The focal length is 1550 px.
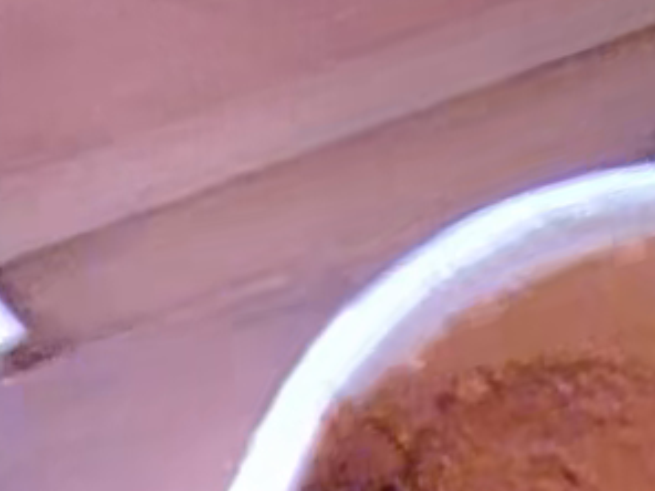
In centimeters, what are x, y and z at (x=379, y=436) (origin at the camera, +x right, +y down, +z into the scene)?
(1.2, 4.3, 34.7)

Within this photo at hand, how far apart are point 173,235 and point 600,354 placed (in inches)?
6.31

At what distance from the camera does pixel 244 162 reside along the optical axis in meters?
0.487

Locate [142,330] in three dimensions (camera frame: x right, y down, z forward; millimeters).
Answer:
(-55, 25, 459)

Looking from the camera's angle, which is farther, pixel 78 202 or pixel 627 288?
pixel 78 202

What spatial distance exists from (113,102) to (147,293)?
0.071m

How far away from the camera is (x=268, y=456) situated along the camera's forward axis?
0.261 metres

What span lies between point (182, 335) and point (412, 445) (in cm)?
12.7

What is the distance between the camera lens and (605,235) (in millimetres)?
291

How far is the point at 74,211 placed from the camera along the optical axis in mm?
477

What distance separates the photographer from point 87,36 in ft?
1.672

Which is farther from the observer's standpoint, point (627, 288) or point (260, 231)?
point (260, 231)

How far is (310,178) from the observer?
0.486m

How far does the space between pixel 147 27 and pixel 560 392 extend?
21.6 cm

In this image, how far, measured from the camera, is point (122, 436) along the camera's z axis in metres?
0.443

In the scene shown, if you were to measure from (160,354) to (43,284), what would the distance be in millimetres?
43

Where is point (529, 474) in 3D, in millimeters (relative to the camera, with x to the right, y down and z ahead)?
(46, 52, 352)

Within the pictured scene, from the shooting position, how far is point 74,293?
46.3 centimetres

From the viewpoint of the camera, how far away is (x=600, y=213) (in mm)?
283
